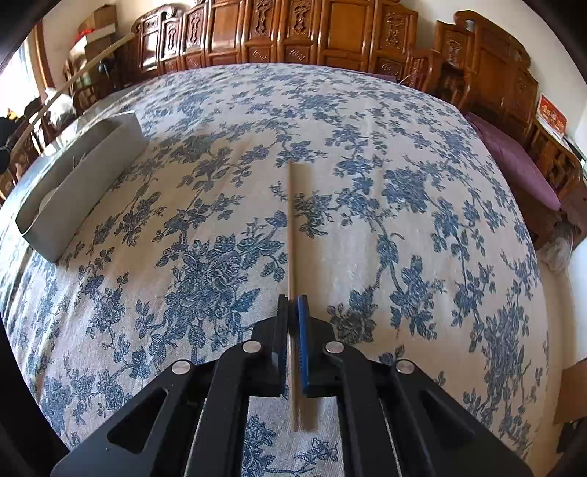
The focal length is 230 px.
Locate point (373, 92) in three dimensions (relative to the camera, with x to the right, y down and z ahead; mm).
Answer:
(163, -311, 353)

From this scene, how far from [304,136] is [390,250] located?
6.34 inches

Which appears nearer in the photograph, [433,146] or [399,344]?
[399,344]

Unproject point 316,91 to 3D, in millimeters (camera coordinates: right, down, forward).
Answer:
(42, -275, 329)

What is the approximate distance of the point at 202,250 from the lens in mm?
152

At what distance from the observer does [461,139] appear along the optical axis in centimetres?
27.4

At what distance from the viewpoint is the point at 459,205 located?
0.18 meters

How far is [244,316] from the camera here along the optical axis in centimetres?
12.8

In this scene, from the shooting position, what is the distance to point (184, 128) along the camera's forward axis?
0.26 m

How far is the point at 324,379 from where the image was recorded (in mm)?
67

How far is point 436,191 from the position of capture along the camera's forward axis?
19.1 cm

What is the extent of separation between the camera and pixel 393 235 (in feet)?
0.53

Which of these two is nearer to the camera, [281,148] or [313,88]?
[281,148]

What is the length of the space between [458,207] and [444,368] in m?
0.16

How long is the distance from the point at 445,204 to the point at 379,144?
4.15 inches

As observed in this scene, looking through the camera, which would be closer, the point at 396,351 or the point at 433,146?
the point at 396,351

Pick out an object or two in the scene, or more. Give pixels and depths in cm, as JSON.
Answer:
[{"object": "darker chopstick", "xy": [290, 228], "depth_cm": 16.1}]

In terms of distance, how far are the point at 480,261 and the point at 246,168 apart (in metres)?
0.23
